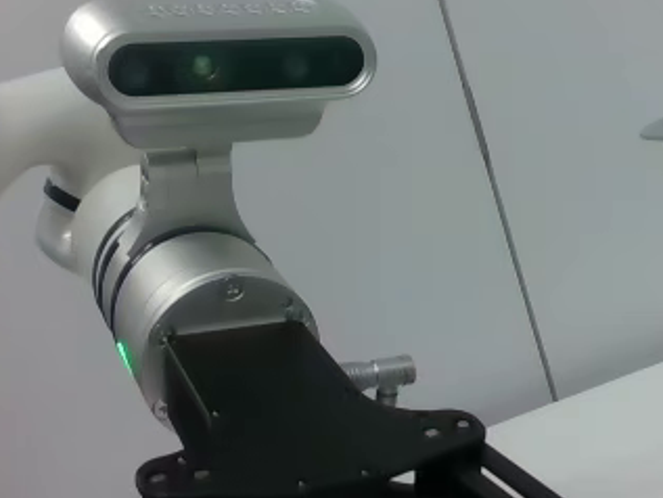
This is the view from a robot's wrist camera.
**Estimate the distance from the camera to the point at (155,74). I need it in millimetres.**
376mm

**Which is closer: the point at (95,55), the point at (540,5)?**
the point at (95,55)

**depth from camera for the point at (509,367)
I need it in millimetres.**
839mm

